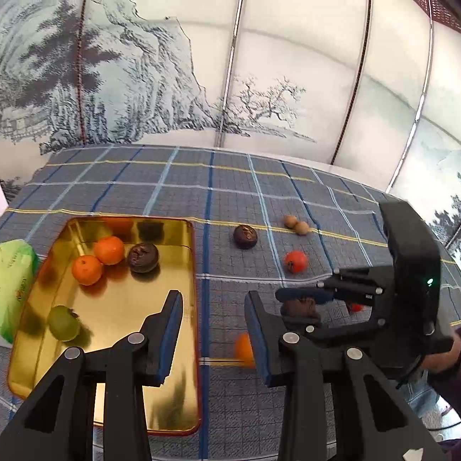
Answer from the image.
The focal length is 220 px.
closer one? the dark fruit at (x=143, y=257) / the counter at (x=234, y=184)
the dark fruit
Exceeds 0.9 inches in width: the dark fruit at (x=143, y=257)?
yes
Is the red fruit at (x=295, y=261) more than 2 inches in width?
no
